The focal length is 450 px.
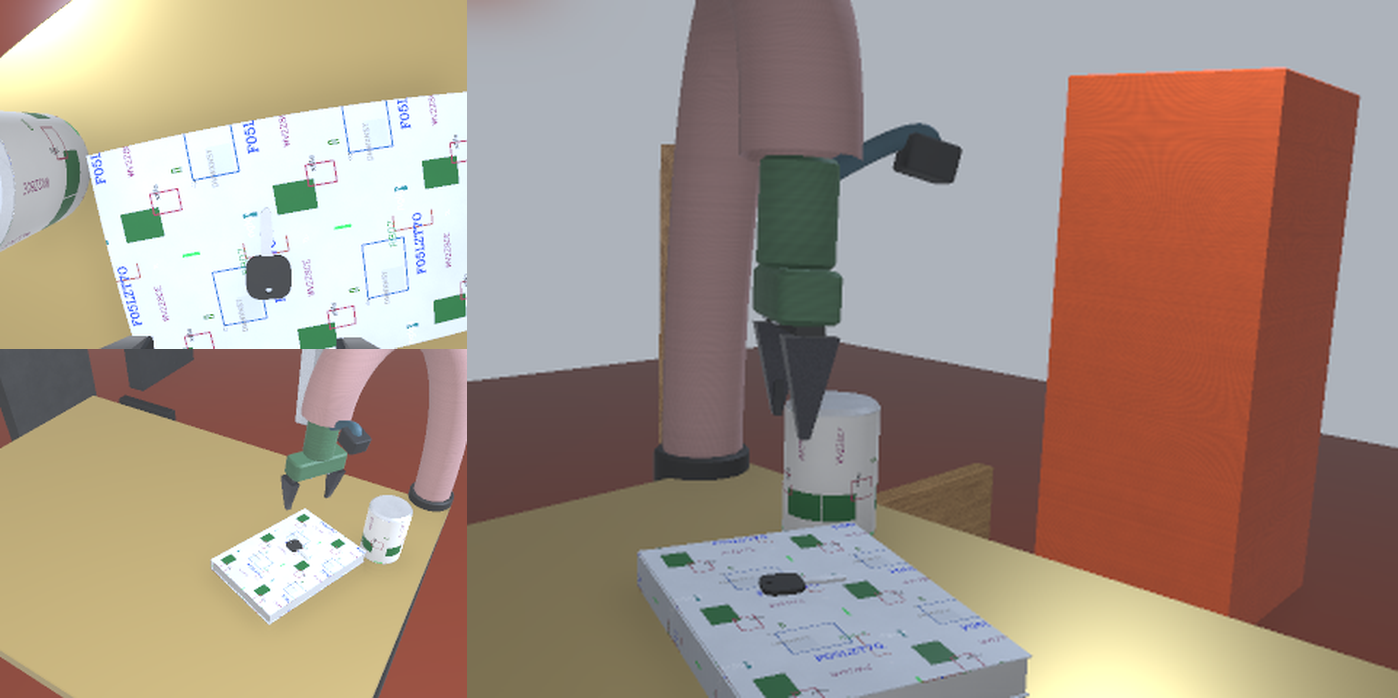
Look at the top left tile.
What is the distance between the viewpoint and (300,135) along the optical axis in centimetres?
25.5

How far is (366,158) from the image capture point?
0.26 meters

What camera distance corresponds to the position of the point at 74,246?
28.9 cm

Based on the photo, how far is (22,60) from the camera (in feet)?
0.92

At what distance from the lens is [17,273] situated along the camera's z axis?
292mm

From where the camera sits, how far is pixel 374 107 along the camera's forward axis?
25.2 cm

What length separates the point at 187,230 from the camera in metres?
0.26

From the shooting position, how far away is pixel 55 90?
28.0 centimetres

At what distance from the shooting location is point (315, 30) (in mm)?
273
